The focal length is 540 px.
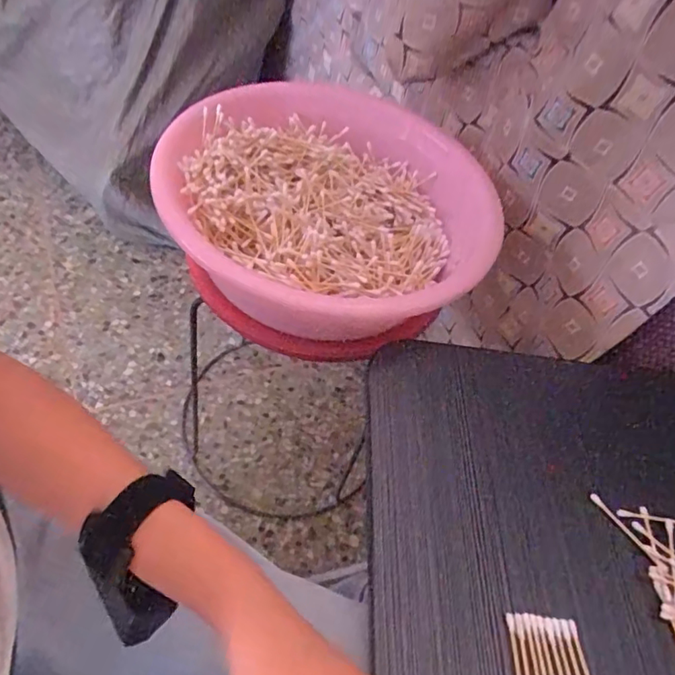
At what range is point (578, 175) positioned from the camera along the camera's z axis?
53.1 centimetres

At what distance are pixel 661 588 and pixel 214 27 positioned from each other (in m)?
0.996

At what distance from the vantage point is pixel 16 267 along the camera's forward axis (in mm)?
1035

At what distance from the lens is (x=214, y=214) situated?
491mm

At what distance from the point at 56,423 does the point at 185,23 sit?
869 millimetres

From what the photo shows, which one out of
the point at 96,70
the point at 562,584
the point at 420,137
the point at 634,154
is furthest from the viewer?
the point at 96,70

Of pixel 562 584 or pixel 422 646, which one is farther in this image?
pixel 562 584

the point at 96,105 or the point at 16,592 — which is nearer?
the point at 16,592

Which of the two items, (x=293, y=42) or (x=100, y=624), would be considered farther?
(x=293, y=42)

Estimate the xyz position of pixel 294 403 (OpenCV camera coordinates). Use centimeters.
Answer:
(-7.9, 12.2, 99.3)

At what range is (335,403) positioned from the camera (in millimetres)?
1010

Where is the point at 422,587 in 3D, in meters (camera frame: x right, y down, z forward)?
(0.058, 0.170, 0.366)

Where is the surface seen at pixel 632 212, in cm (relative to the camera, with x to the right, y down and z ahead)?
(28.0, -11.9, 51.0)

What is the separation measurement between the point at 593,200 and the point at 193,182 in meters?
0.393

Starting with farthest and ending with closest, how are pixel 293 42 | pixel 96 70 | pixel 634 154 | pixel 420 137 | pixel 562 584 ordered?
pixel 293 42 → pixel 96 70 → pixel 420 137 → pixel 634 154 → pixel 562 584

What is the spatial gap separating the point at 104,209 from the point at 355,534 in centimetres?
75.3

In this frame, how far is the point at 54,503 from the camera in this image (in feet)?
1.024

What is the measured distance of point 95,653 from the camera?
0.344 meters

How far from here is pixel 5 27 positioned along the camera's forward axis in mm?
1020

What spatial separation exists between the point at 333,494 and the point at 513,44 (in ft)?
2.273

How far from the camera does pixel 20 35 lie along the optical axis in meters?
1.012

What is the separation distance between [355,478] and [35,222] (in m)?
0.837

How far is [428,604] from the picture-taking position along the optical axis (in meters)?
0.360
